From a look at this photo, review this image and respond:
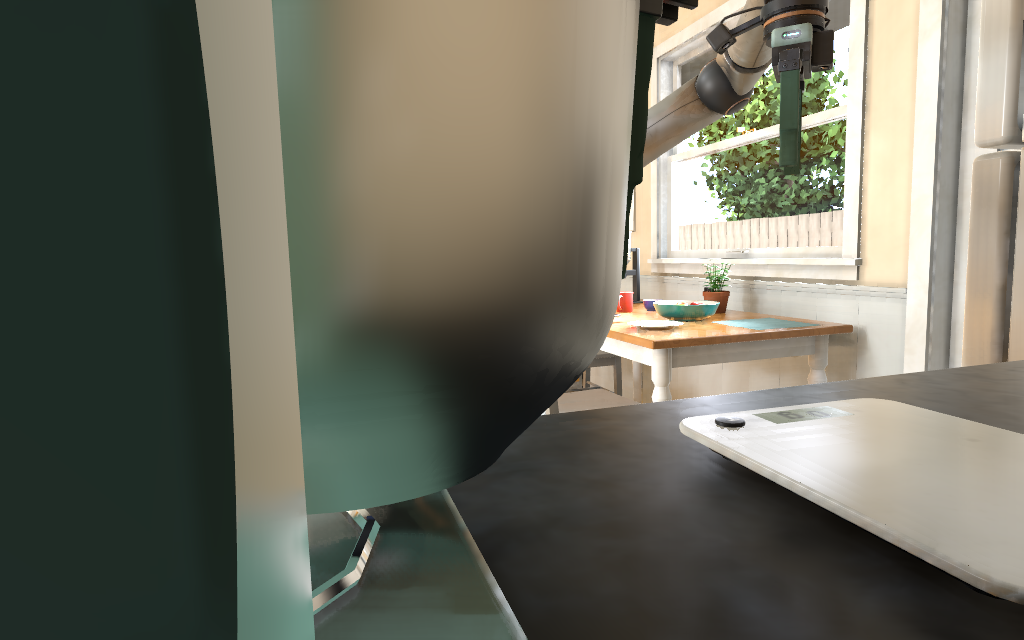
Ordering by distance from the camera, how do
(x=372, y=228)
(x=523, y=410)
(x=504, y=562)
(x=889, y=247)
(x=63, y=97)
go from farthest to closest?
1. (x=889, y=247)
2. (x=504, y=562)
3. (x=523, y=410)
4. (x=372, y=228)
5. (x=63, y=97)

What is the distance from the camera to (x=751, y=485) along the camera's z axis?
12.72 inches

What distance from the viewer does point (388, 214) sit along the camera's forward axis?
118mm

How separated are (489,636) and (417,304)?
0.09 metres

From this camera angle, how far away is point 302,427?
0.13 meters

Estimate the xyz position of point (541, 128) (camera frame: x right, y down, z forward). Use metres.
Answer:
(0.007, -0.043, 0.134)

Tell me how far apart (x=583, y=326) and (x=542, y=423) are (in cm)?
30.3

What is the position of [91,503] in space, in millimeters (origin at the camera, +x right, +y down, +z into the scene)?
(-47, 21, 67)

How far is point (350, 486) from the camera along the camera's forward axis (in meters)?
0.15

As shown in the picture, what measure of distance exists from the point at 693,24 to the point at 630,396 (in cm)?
216.2

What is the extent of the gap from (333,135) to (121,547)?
76 mm

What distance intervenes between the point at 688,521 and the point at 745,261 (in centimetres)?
264.0

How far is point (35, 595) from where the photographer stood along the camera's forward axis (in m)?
0.07

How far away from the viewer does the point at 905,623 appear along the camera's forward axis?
202mm

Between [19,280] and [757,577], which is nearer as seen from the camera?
[19,280]

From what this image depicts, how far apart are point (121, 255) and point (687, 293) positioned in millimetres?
3288

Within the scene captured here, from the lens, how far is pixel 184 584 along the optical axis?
0.07 m

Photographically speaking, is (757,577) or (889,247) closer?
(757,577)

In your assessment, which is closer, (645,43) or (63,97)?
(63,97)

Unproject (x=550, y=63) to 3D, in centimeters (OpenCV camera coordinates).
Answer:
(0.9, -5.7, 13.3)

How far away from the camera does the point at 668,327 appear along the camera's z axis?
211.7cm

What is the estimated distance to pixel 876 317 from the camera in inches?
83.41

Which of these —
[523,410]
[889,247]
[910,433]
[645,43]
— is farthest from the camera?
[889,247]
